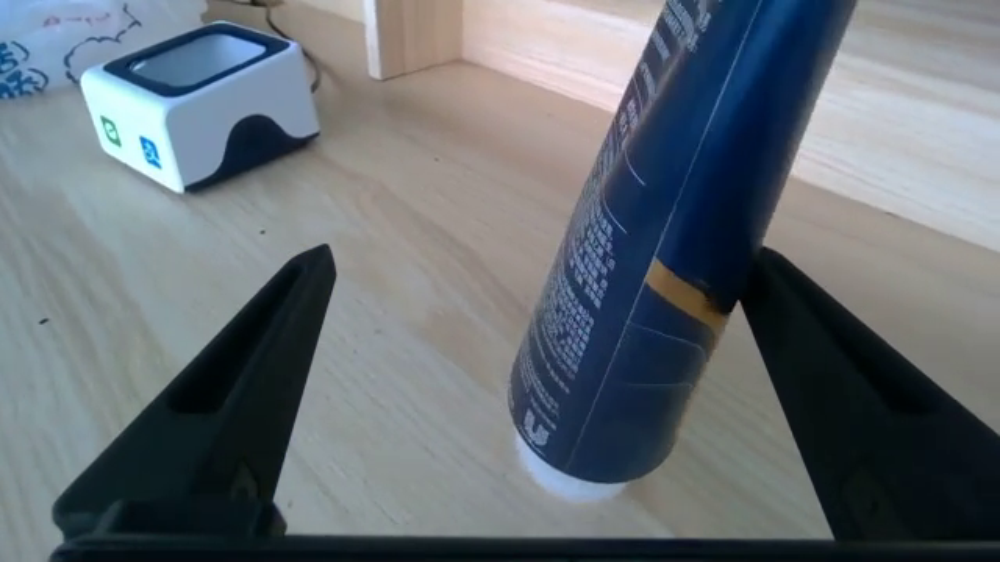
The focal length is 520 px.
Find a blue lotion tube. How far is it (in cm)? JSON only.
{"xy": [689, 174], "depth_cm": 9.5}
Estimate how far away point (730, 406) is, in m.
0.213
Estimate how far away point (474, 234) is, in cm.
29.7
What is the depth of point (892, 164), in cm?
31.3
